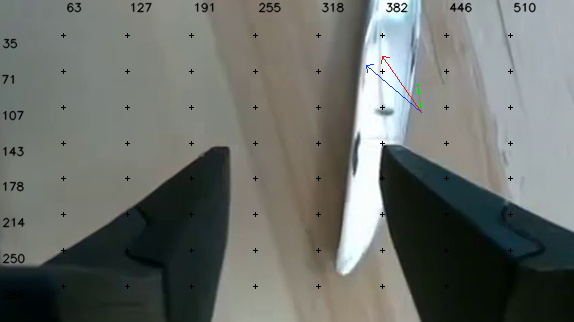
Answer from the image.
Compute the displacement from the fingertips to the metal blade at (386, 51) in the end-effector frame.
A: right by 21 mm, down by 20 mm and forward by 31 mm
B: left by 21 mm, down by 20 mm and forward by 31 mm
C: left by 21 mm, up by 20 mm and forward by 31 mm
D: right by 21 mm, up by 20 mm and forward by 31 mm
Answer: D
